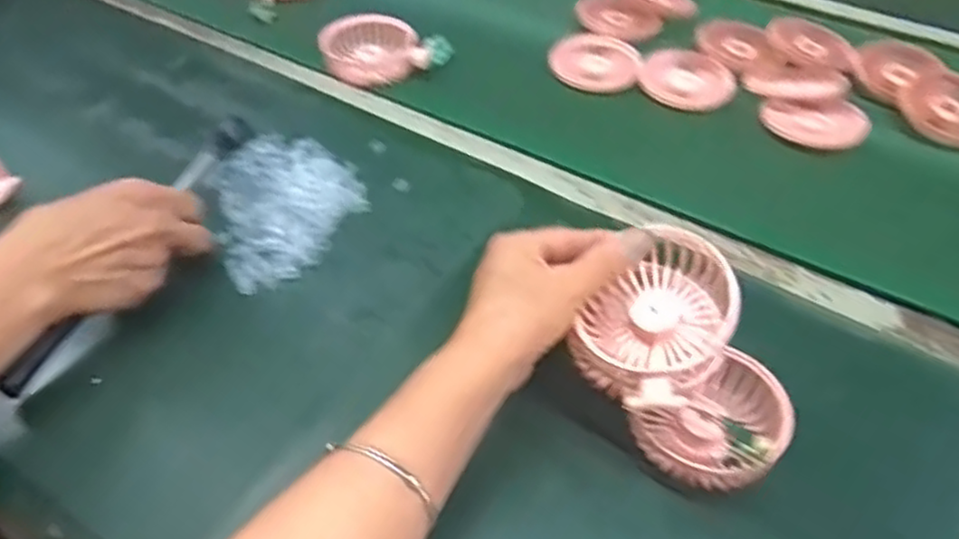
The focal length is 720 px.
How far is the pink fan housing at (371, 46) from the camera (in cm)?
72.5
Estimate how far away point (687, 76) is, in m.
0.70
